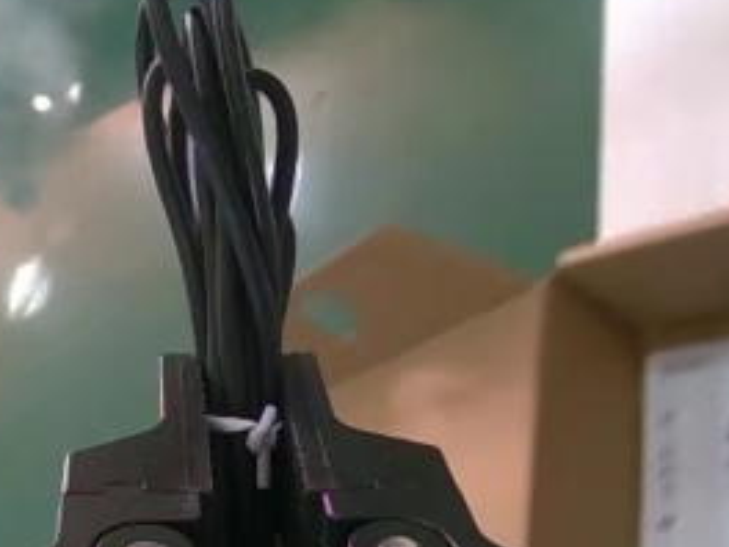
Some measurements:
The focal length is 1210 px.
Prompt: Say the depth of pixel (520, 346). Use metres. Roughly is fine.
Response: The depth is 0.40 m.

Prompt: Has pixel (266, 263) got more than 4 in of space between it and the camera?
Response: yes

